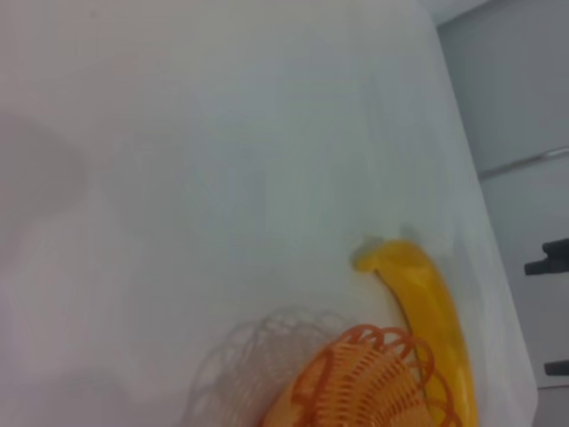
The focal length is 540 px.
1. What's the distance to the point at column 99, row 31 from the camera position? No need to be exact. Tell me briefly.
Close to 23 centimetres.
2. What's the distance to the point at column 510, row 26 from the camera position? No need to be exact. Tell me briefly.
Close to 73 centimetres.
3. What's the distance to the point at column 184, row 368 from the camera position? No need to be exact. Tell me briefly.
Close to 22 centimetres.
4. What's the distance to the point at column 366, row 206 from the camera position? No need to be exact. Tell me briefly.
Close to 41 centimetres.
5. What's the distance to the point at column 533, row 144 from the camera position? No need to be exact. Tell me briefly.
Close to 73 centimetres.
